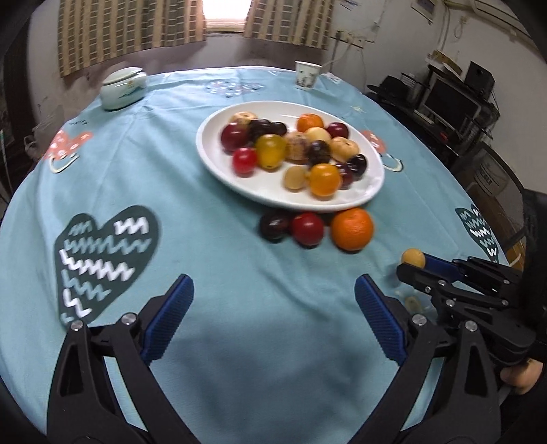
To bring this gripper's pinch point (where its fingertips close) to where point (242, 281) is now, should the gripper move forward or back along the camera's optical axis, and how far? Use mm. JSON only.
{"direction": "forward", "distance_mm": 38}

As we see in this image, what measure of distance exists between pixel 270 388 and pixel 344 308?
0.092 metres

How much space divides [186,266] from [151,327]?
108 mm

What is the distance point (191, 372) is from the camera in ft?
0.372

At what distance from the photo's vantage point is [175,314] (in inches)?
3.39

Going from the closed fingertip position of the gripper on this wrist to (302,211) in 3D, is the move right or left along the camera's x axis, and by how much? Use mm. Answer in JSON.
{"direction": "right", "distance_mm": 27}

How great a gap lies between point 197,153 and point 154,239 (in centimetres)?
14.1

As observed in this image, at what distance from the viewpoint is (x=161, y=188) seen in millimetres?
220

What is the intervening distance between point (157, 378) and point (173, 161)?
0.814 feet

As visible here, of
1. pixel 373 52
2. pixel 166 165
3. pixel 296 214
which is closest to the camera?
pixel 296 214

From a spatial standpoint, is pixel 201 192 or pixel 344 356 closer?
pixel 344 356

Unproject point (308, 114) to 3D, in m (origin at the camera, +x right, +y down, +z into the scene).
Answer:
(0.055, -0.159, 0.298)

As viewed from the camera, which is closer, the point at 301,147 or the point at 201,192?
the point at 201,192

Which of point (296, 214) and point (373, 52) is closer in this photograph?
point (296, 214)

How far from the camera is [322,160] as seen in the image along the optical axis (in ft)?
0.792

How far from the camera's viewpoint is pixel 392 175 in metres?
0.311

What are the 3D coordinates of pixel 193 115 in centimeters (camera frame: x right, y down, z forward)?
(-15.0, -19.2, 34.4)

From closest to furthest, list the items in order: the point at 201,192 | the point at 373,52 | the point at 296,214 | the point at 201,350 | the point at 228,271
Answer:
1. the point at 201,350
2. the point at 228,271
3. the point at 296,214
4. the point at 201,192
5. the point at 373,52

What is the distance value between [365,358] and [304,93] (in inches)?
22.88

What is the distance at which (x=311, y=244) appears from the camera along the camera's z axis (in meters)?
0.192

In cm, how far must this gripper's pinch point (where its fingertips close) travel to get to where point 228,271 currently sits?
5.7

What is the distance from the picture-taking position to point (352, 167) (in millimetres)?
256

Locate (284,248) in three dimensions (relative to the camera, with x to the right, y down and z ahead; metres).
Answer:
(0.011, 0.029, 0.195)

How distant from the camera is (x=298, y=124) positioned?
0.300 m

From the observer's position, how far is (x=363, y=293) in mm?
100

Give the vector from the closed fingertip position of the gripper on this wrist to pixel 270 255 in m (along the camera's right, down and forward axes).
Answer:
(-0.002, 0.001, 0.056)

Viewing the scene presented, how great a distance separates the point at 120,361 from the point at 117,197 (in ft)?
0.727
